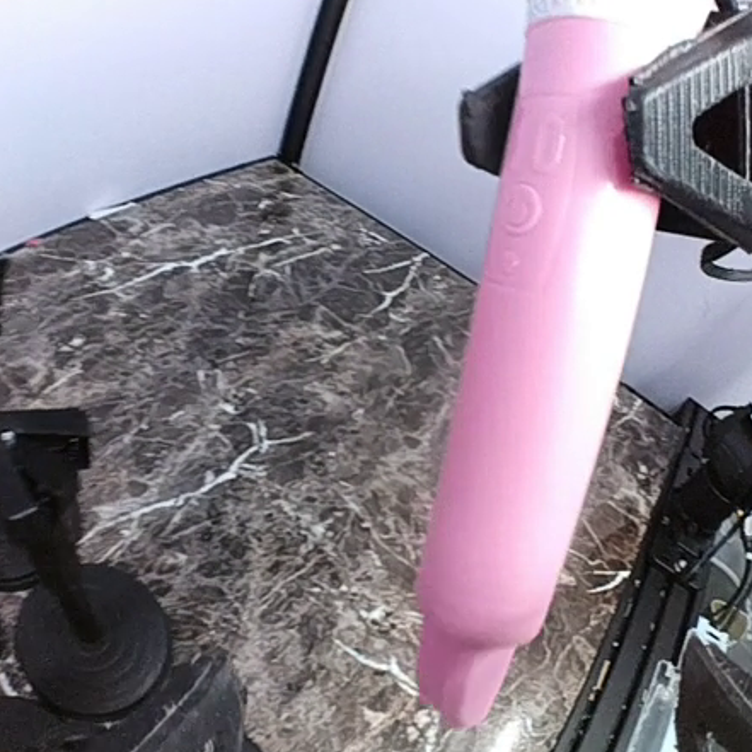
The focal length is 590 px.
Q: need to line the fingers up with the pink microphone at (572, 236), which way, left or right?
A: right
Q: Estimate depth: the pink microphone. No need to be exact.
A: ~4 inches
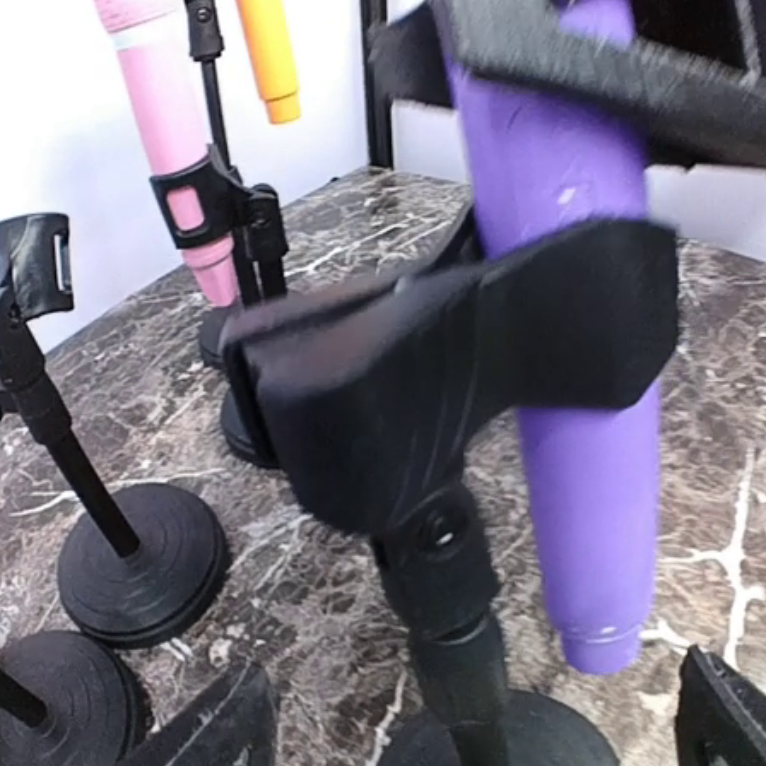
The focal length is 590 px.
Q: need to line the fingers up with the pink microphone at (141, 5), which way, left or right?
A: left
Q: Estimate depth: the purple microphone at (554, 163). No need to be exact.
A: ~3 inches
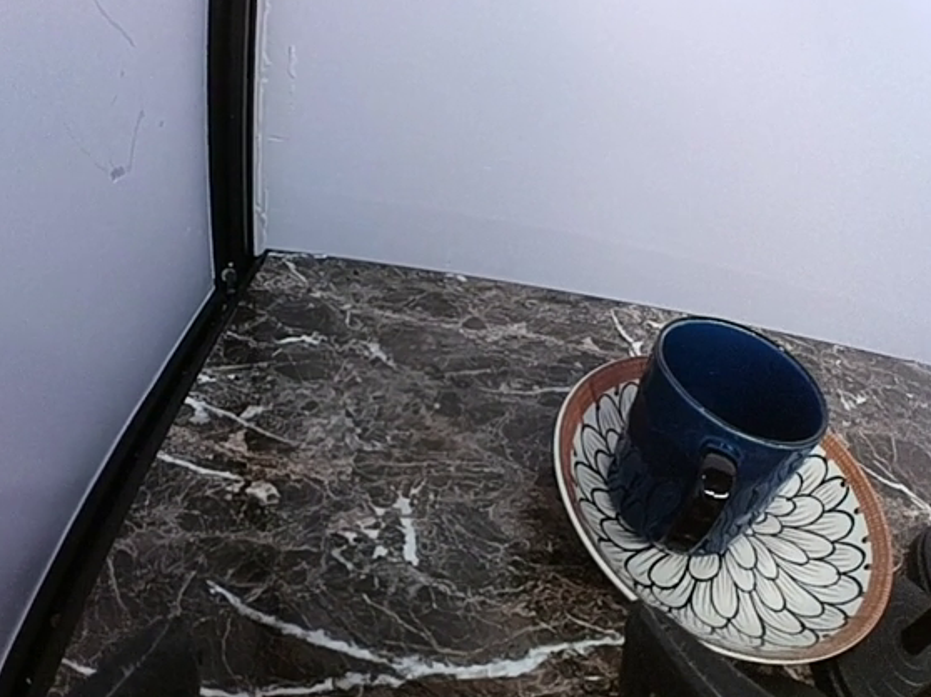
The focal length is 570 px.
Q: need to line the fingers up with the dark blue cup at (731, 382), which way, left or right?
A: right
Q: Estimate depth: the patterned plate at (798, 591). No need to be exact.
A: ~9 inches
